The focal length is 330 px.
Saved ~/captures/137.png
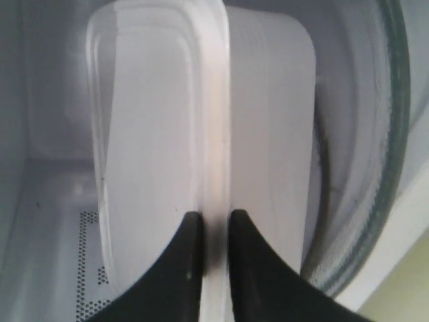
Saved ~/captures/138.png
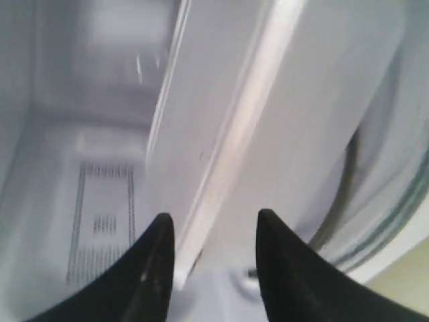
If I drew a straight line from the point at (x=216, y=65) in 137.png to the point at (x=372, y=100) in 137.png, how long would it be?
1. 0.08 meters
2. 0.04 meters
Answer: 1.
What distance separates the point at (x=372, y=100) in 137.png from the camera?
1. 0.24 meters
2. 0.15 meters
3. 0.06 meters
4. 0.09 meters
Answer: 2.
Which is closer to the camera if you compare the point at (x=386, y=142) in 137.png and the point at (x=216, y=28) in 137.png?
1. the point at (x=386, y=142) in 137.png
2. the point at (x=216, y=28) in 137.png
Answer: 2.
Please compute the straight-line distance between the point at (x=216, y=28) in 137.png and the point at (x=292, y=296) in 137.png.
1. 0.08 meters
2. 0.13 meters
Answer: 1.
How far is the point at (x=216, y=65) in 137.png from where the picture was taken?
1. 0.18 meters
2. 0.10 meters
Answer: 2.
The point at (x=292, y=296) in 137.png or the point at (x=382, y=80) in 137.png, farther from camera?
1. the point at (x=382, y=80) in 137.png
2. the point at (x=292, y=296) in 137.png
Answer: 1.
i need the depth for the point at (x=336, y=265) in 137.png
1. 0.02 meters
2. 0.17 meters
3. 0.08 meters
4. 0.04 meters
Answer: 2.
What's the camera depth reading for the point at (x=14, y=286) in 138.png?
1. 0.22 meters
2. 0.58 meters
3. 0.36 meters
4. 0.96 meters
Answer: 1.
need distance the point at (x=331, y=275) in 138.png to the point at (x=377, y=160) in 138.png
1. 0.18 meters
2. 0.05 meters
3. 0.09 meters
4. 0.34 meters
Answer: 3.
